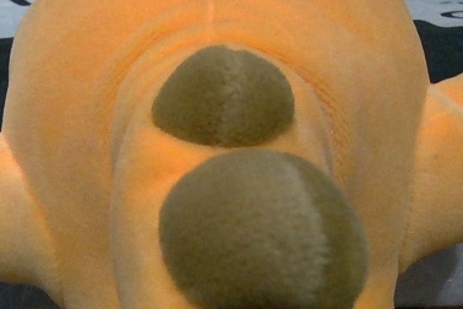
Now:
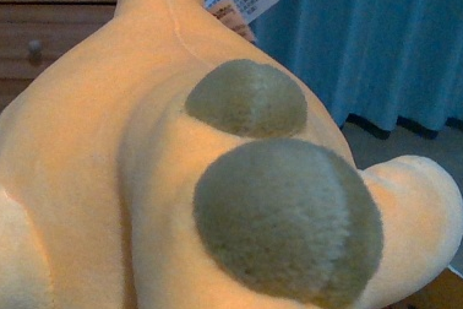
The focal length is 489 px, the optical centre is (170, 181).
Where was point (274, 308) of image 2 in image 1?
moved
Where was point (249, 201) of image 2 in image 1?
moved
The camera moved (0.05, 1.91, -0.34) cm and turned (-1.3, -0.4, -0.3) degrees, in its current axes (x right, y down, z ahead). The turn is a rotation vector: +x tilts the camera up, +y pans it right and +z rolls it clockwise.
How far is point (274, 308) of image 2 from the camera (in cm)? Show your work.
Same point in image 1: it moved, so can't triangulate
Estimated depth ≈ 6.0 cm
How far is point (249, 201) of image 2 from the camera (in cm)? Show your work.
Same point in image 1: it moved, so can't triangulate
Estimated depth ≈ 6.0 cm
